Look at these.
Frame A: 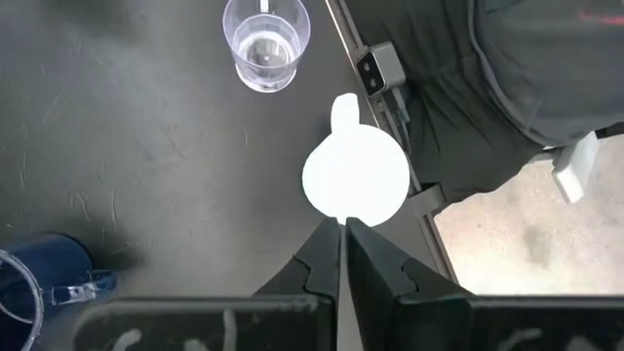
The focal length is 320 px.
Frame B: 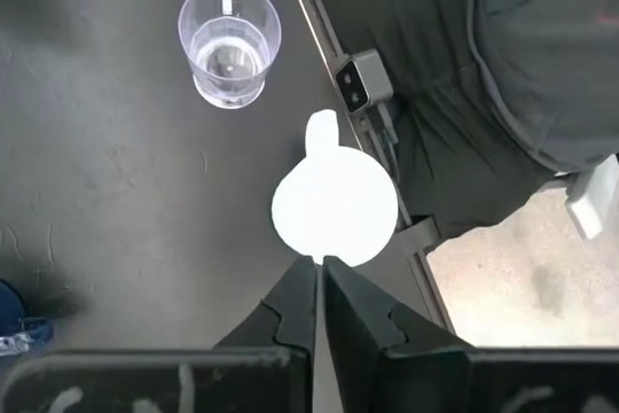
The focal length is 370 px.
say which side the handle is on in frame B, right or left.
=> left
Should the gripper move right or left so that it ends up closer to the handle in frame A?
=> left
